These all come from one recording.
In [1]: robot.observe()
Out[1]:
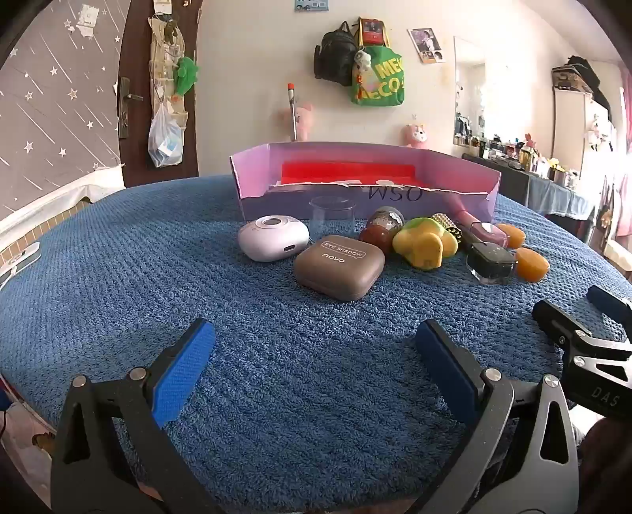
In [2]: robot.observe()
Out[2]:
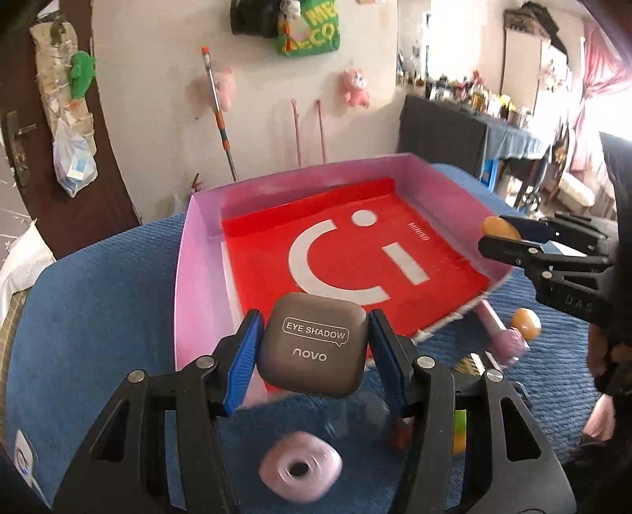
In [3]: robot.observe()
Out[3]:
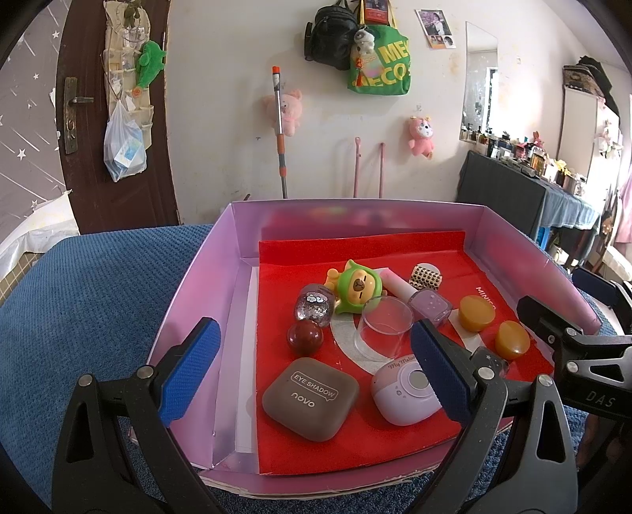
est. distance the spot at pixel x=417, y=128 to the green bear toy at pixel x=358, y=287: 126.5 cm
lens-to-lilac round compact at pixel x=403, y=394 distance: 11.7 cm
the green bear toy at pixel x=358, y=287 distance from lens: 18.8 cm
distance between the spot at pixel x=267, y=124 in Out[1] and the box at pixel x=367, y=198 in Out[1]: 136.1 cm
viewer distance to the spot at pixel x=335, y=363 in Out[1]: 9.8 cm
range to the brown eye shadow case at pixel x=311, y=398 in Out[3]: 12.0 cm
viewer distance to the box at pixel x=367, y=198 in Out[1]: 23.2 cm
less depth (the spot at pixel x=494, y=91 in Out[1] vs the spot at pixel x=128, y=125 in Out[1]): the spot at pixel x=128, y=125 in Out[1]
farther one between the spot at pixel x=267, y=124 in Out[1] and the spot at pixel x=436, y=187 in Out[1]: the spot at pixel x=267, y=124 in Out[1]
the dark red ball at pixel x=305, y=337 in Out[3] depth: 15.9 cm
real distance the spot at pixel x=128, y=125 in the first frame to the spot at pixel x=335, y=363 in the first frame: 108.6 cm
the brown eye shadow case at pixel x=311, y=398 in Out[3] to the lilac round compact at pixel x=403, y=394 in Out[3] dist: 5.3 cm
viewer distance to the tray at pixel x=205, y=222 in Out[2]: 28.7 cm
